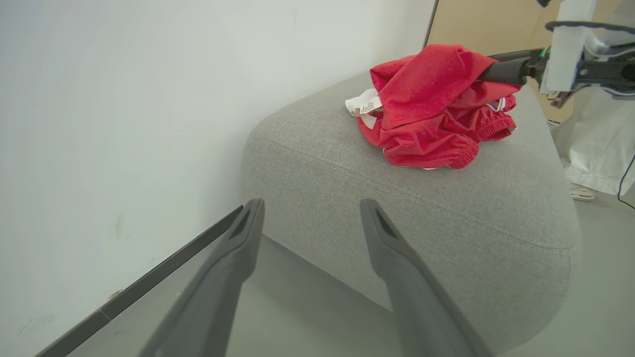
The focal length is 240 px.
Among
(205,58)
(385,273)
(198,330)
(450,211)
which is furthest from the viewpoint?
(205,58)

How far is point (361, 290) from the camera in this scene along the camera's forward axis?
443 millimetres

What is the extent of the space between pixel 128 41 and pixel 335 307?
62.2 centimetres

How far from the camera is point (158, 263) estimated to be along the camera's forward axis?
555 millimetres

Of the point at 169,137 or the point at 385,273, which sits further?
the point at 169,137

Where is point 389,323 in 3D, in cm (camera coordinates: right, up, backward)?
(15.4, -29.4, -52.4)

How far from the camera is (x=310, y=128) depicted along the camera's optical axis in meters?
0.426

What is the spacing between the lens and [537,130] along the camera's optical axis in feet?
1.578

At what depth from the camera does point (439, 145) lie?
0.320 m

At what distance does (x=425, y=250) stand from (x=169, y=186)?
0.502 m

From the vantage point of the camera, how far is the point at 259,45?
0.538 meters

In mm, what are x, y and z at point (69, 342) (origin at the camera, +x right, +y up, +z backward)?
(-487, -297, -429)

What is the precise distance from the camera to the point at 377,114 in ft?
1.239

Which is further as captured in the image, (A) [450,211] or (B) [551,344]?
(B) [551,344]

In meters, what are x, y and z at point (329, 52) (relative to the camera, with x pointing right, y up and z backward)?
(0.034, 0.445, -0.767)

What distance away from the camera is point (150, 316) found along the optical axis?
0.505m

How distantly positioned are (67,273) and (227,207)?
0.355 metres

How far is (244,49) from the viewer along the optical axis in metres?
0.512

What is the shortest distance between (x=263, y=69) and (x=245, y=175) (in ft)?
0.930

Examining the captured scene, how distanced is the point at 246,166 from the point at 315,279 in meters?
0.329

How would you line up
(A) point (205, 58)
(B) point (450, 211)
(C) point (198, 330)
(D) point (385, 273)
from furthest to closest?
(A) point (205, 58) → (B) point (450, 211) → (D) point (385, 273) → (C) point (198, 330)

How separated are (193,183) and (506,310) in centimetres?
61.0
